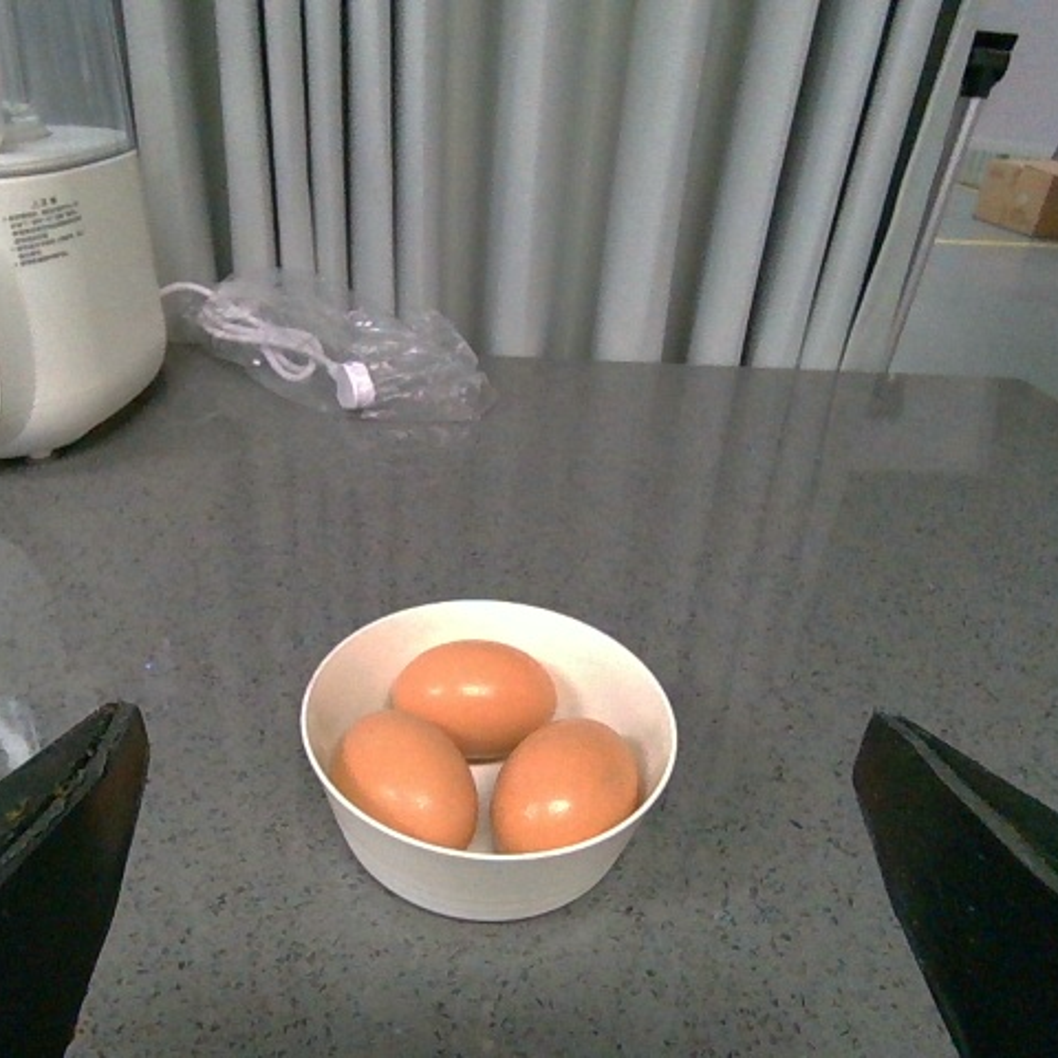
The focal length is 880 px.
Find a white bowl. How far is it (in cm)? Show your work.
Position in the image: (602, 682)
Edge pixels: (332, 650), (622, 846)
Span in the image = √((622 − 332)² + (846 − 650)²) = 350 px
Actual span ≈ 11.4 cm
Distance from the camera = focal length × actual span ÷ span in the image = 880 × 11.4 ÷ 350 = 28.7 cm
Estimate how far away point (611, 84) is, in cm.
65.0
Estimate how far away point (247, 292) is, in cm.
67.2
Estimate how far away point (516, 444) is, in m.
0.568
